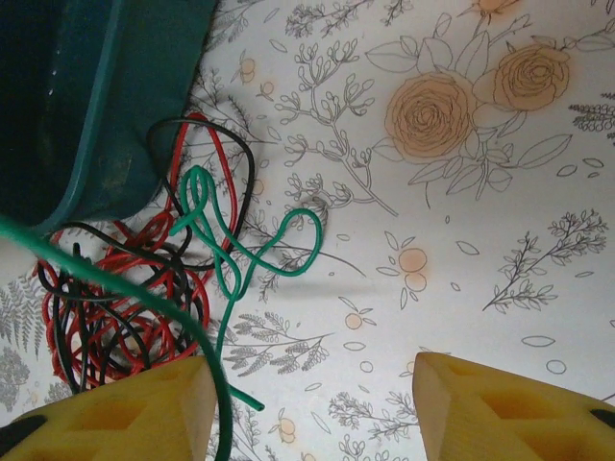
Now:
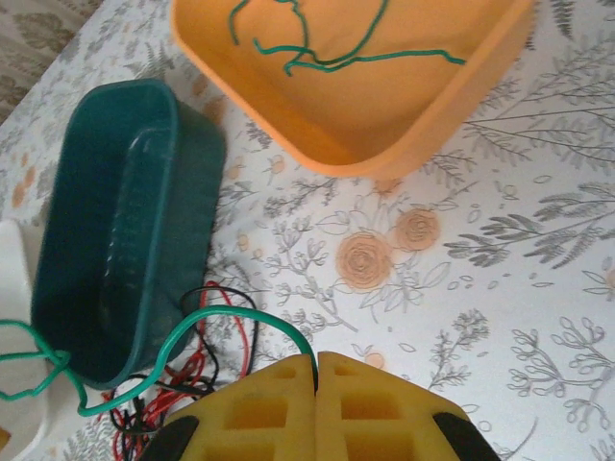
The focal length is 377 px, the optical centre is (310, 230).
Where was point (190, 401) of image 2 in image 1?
[149, 271]
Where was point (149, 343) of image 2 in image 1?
[95, 186]
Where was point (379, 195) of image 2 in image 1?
[479, 16]
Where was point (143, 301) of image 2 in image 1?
[90, 118]
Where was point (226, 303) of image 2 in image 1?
[214, 150]
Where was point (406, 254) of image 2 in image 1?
[503, 114]
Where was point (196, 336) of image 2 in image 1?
[164, 191]
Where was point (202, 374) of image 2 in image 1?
[167, 240]
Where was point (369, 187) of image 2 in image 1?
[465, 2]
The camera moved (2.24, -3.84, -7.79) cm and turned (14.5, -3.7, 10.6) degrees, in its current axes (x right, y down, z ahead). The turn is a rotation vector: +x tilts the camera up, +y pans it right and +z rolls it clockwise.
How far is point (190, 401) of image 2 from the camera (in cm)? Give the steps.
In image 1: (149, 271)
Lens distortion: small
Corrected for the turn = (149, 271) rotated by (-14.5, 3.7, -10.6) degrees = (186, 399)
Shift in x = 186 - 190 = -4 px, too small to triangulate
Estimated depth ~ 30.7 cm
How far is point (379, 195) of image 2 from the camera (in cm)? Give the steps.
In image 1: (479, 16)
Lens distortion: small
Corrected for the turn = (479, 16) rotated by (-14.5, 3.7, -10.6) degrees = (458, 98)
Shift in y = 98 - 195 = -97 px
Pixels from centre = 98 - 230 = -132 px
Depth = (focal length * move down - pixels from centre * move ahead) / shift = (377 * (-3.84) - (-132) * (-7.79)) / (-97) = (-1447.68 - 1028.28) / (-97) = -2475.96 / (-97) = 25.5 cm
